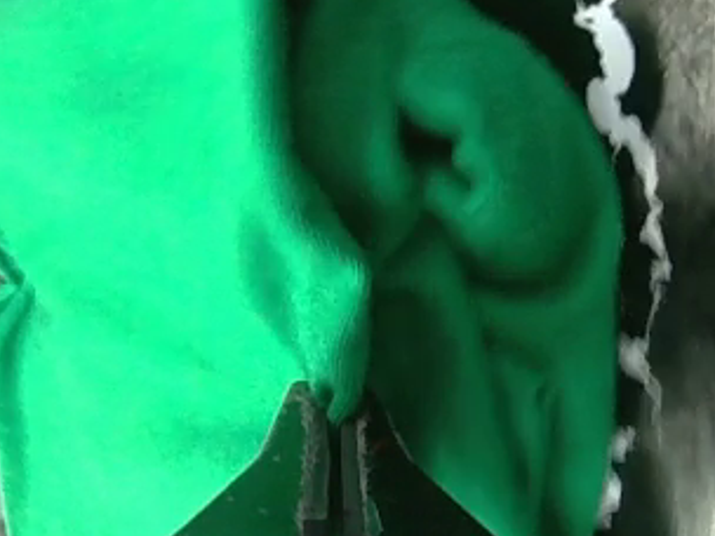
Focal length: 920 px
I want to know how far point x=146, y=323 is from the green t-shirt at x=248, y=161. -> 6.9cm.
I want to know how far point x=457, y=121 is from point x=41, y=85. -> 9.0cm.
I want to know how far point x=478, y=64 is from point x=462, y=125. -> 0.8cm.
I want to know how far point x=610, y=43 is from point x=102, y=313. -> 13.1cm.
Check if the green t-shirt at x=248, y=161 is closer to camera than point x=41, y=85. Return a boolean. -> True
